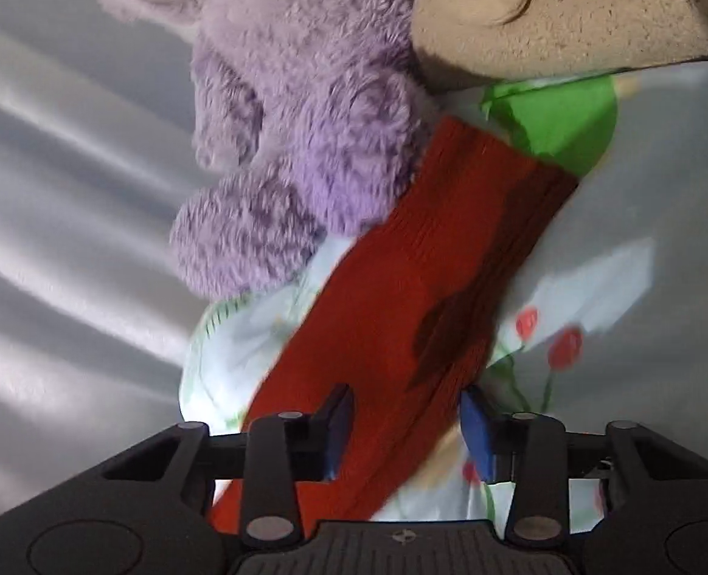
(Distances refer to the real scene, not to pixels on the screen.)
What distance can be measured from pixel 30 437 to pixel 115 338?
0.545 ft

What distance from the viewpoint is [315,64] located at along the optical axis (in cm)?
22.5

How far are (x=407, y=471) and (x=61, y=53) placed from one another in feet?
1.61

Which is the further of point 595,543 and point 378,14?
point 378,14

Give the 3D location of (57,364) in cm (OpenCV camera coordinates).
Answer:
(-33.1, 8.4, 41.8)

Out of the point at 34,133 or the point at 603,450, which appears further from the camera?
the point at 34,133

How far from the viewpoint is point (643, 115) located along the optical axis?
0.12 meters

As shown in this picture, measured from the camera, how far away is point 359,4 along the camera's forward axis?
191 millimetres

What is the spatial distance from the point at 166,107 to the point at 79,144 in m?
0.10

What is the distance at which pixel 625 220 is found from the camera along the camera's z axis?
0.382 ft

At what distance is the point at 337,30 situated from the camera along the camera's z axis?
20.3 centimetres

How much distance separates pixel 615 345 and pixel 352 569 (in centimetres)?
9.9

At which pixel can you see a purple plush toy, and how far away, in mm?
[300, 76], 238 mm

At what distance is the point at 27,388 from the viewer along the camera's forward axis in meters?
0.40

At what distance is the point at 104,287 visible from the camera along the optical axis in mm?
433

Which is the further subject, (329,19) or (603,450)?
(329,19)

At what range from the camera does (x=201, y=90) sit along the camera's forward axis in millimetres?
291

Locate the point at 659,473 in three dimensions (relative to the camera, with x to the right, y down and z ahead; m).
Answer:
(0.057, 0.036, 0.066)
